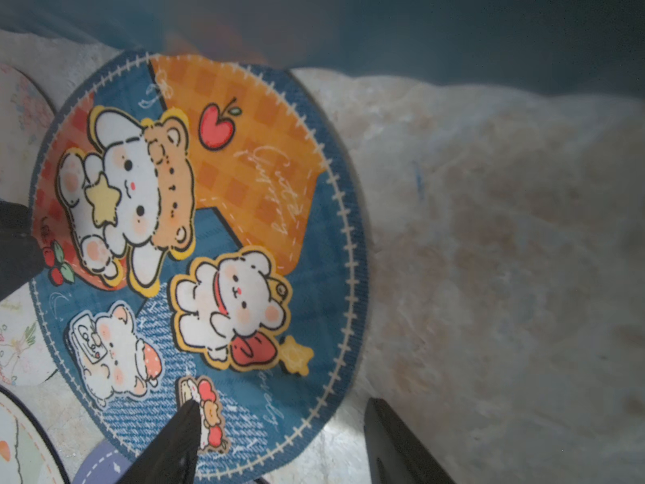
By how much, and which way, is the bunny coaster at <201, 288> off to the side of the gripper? left: 0.037 metres
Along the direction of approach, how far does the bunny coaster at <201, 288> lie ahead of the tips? ~0.038 metres
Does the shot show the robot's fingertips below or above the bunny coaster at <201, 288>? below
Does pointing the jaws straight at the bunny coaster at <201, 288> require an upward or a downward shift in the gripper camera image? up
